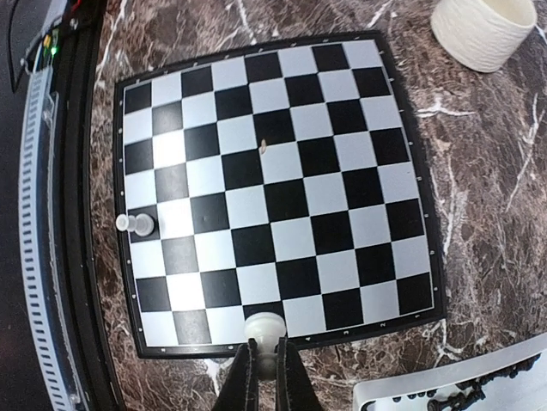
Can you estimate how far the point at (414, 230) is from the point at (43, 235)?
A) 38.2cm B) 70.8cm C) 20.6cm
A)

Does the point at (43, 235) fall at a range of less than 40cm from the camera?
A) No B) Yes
B)

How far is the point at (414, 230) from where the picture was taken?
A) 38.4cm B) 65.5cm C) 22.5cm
C)

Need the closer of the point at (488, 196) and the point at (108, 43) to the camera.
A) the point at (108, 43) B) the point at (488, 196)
B)

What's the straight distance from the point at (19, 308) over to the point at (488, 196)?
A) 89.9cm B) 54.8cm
B)

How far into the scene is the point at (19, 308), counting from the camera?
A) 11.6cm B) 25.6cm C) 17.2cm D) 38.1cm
B)

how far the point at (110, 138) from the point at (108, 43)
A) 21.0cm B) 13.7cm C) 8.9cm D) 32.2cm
B)

